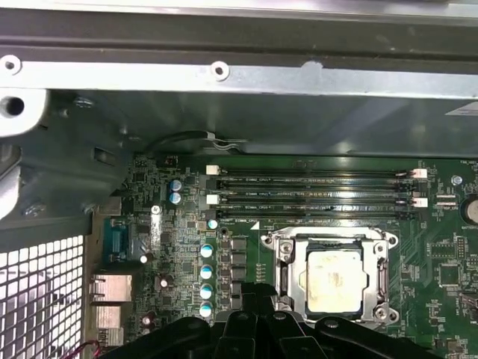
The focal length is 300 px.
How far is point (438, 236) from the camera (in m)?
0.224
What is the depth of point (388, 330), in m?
0.219
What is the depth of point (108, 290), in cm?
18.4
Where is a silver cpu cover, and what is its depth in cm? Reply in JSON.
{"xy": [331, 268], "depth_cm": 21.1}
